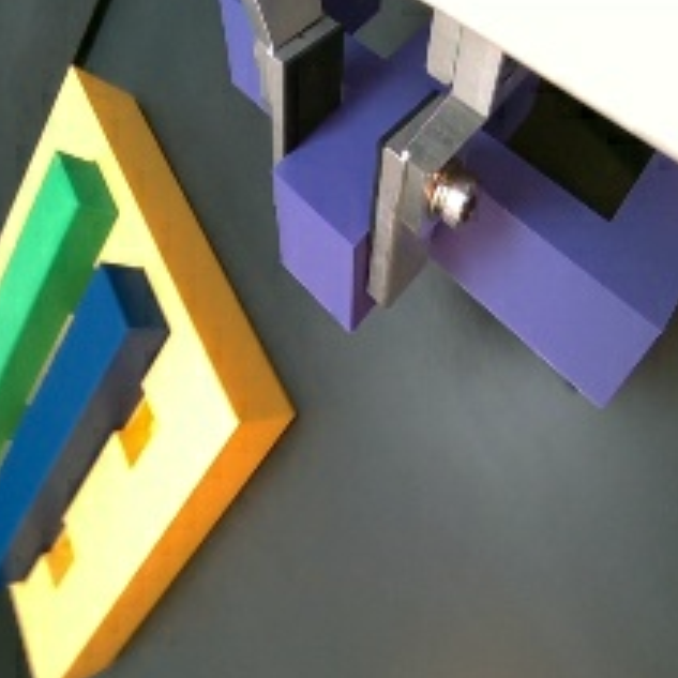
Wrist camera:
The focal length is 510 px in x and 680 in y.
[INFO] depth at the point at (91, 380): 26.6cm
[INFO] depth at the point at (229, 313): 30.0cm
[INFO] depth at the point at (342, 637): 27.8cm
[INFO] depth at the point at (647, 641): 20.9cm
[INFO] depth at the point at (403, 85): 16.1cm
[INFO] depth at the point at (329, 599): 28.3cm
